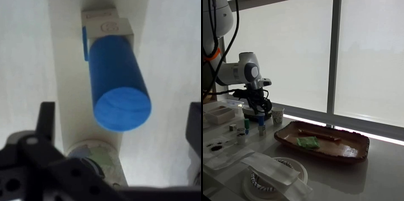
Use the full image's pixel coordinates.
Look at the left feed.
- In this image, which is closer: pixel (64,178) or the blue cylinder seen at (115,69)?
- That would be pixel (64,178).
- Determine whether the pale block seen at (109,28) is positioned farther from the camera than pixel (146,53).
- no
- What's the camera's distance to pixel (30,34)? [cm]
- It's about 25.6 cm away.
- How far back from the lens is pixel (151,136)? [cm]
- About 33.7 cm.
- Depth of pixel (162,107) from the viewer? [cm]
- Close to 31.5 cm.
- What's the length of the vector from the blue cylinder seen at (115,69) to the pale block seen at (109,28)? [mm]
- About 54 mm, straight-line.
